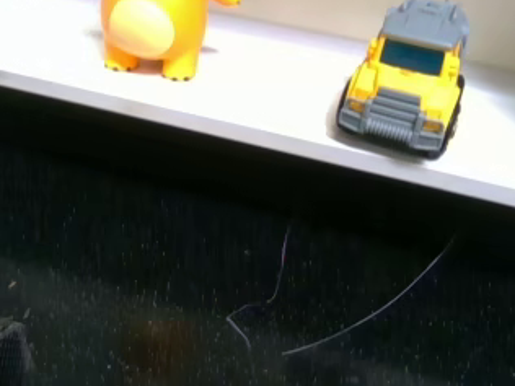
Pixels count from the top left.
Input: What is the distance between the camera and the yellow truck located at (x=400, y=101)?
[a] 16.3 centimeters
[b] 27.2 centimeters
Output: [b] 27.2 centimeters
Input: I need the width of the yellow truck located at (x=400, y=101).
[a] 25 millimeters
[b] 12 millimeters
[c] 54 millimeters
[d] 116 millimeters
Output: [c] 54 millimeters
